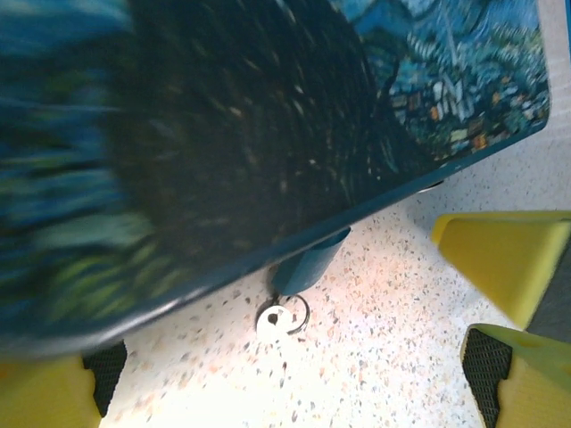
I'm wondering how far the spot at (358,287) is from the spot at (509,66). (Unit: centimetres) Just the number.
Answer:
10.7
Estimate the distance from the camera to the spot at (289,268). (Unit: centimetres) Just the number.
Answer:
11.7
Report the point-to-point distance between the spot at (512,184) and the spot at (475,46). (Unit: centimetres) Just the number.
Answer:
25.5
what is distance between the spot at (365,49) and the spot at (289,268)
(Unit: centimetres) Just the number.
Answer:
7.5
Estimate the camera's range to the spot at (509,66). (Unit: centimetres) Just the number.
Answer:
10.3
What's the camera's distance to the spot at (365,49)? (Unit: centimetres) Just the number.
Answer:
6.1
